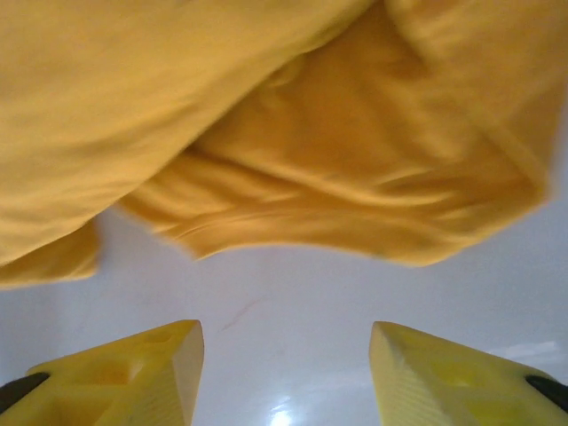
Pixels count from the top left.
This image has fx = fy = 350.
**What's the distance from my viewpoint to the surface at column 274, row 333? Reply in plain English.**
From where the picture was taken, the surface at column 274, row 333 is about 21.6 centimeters away.

**Report the point-to-point distance between the surface at column 509, row 179 and the surface at column 345, row 114. Reply in plain English.**
The surface at column 509, row 179 and the surface at column 345, row 114 sit about 8.1 centimeters from each other.

**Find the real distance, not the image one, between the surface at column 274, row 333 and the surface at column 16, row 321. Reply in plain English.**
The real-world distance between the surface at column 274, row 333 and the surface at column 16, row 321 is approximately 30.1 centimeters.

**How far is the surface at column 16, row 321 from where the picture was taken? Reply in plain English.**
The surface at column 16, row 321 is at a depth of 35.2 centimeters.

**Report the depth value at the surface at column 401, row 50. Reply in plain English.**
The depth at the surface at column 401, row 50 is 16.3 centimeters.

**Please report the distance between the lens and the surface at column 345, row 114. Reply in plain English.**
From the lens, the surface at column 345, row 114 is about 17.8 centimeters away.

